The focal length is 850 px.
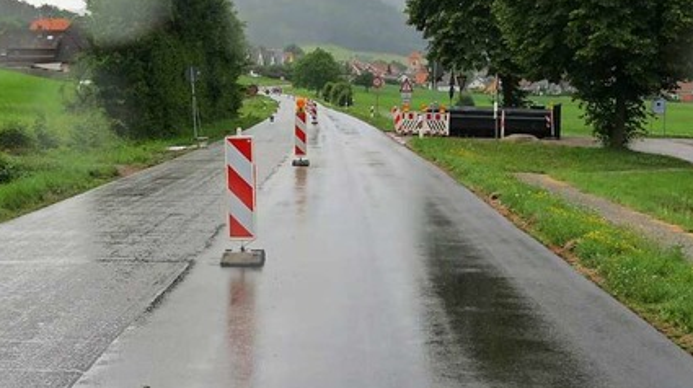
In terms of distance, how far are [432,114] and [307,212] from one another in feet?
82.2

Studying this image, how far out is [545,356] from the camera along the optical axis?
610cm

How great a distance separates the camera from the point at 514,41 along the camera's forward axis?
3027cm

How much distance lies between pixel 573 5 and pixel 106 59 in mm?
16188

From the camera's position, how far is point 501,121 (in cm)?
3727

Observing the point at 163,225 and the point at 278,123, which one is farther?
the point at 278,123

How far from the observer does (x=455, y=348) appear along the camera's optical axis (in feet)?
20.5

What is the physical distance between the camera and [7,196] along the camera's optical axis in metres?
14.1

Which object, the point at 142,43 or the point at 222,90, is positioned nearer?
the point at 142,43

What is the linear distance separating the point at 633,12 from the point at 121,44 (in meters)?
17.6

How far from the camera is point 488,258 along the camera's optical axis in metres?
9.98

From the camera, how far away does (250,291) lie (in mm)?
8059

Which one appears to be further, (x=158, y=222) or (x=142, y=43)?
(x=142, y=43)

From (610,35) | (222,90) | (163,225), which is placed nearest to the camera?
(163,225)

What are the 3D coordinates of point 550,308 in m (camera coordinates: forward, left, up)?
(7.56, -1.77, -1.00)

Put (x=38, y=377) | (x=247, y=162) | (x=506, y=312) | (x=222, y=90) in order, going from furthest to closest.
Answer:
(x=222, y=90)
(x=247, y=162)
(x=506, y=312)
(x=38, y=377)

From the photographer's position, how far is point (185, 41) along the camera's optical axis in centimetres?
3945

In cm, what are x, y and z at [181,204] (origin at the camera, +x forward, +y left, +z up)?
(1469, 288, -19)

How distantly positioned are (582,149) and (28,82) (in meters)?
39.7

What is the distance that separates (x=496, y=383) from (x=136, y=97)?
28.1 meters

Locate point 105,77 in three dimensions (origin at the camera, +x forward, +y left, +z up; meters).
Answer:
(30.37, 8.80, 4.26)

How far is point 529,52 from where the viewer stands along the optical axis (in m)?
29.3

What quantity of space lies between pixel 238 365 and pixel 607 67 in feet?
83.9
